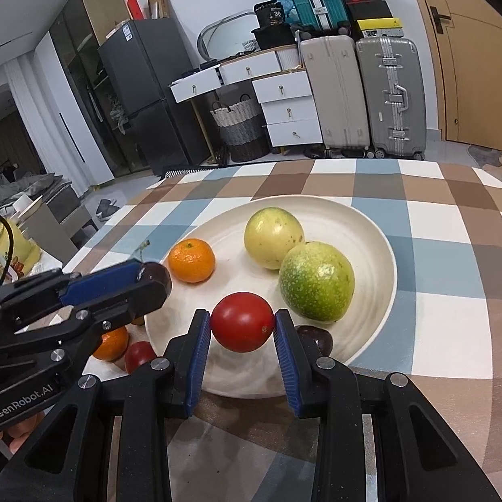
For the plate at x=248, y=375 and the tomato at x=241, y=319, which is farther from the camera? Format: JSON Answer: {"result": "plate"}
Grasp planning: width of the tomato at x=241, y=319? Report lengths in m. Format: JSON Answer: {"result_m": 0.031}
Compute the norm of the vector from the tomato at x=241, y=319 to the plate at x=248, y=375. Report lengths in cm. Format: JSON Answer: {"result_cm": 6.7}
